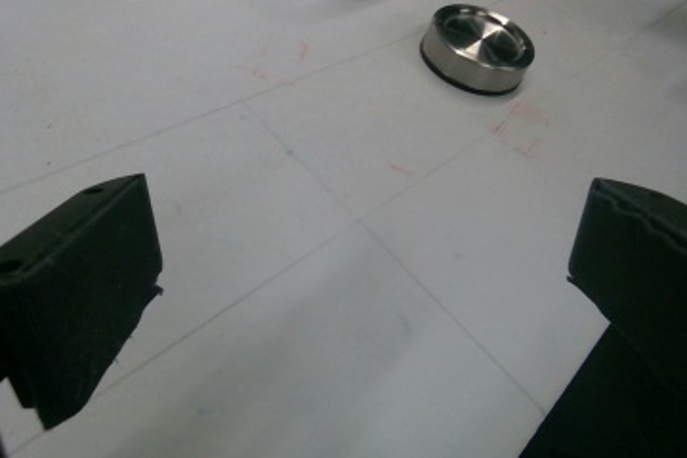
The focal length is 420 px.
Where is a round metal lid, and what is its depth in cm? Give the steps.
Position in the image: (478, 46)
Endpoints: (430, 26), (524, 73)
Size in pixels = √((524 − 430)² + (73 − 26)²) = 105 px
Real size ≈ 6.6 cm
Depth = focal length × real size / size in pixels = 420 × 6.6 / 105 = 26.4 cm
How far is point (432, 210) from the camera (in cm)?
20.3
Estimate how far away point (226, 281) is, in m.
0.161
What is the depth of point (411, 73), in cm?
26.2
